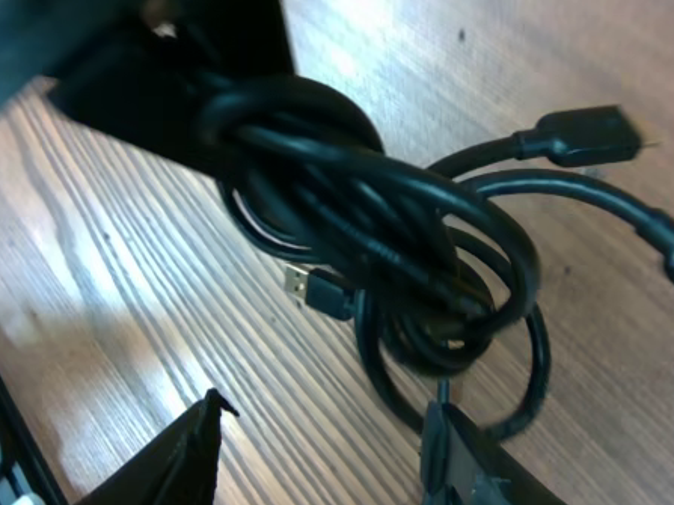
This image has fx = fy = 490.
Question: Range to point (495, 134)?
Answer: 0.264 m

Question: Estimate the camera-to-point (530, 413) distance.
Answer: 0.238 m

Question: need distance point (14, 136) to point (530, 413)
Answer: 0.419 m

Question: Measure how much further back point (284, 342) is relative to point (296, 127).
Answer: 0.183 m

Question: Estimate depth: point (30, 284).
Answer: 0.354 m

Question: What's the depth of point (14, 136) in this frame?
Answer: 0.385 m

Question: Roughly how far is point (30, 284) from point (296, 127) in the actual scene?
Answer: 0.338 m

